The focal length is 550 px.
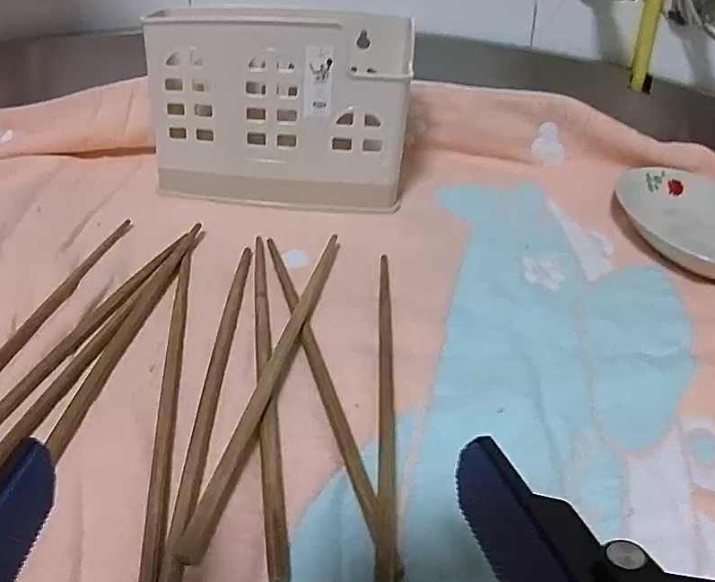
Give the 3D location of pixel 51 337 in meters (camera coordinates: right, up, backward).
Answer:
(-0.164, -0.025, -0.265)

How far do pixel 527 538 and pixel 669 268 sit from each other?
39.2 cm

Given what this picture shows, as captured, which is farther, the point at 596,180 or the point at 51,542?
the point at 596,180

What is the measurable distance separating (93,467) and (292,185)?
25.8cm

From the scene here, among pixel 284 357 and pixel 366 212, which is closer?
pixel 284 357

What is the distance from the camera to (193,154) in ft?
1.29

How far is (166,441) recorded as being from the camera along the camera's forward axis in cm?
22.0

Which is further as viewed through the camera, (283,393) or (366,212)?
(366,212)

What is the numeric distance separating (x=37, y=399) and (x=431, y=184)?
1.174ft

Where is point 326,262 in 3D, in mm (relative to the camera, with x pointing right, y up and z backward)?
(-19, 18, -343)

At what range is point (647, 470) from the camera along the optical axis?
23.6cm

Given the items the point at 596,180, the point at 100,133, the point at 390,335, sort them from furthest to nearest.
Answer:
1. the point at 596,180
2. the point at 100,133
3. the point at 390,335

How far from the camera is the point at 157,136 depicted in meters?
0.39

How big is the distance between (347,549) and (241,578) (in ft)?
0.14

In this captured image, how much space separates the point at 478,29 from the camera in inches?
18.96

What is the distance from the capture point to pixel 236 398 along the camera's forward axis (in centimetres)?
25.1

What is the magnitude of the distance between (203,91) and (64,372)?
22.3 cm

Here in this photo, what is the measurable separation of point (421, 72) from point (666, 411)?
1.172ft

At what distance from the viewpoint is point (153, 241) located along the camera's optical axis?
13.94 inches

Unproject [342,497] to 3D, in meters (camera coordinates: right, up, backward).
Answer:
(-0.004, -0.083, -0.214)

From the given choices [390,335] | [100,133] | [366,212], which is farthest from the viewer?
[100,133]

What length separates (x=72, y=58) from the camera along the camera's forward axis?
0.44 meters

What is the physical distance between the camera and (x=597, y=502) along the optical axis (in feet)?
0.72
